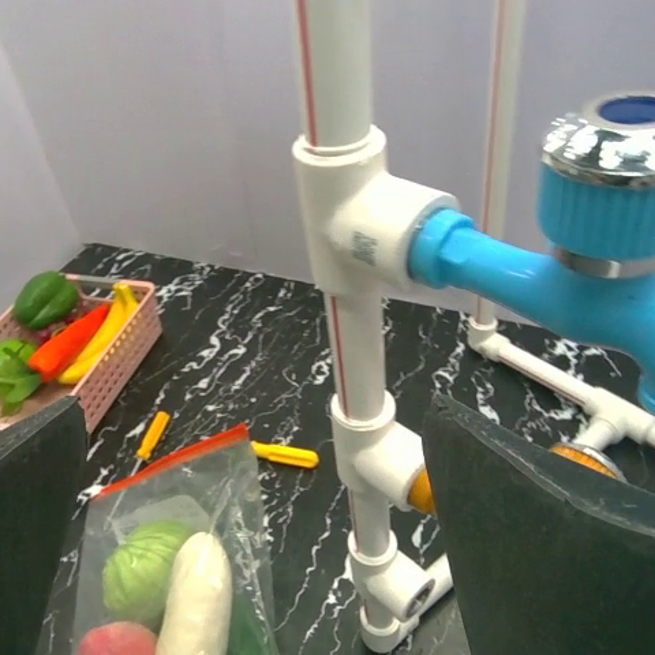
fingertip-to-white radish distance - 376 mm.
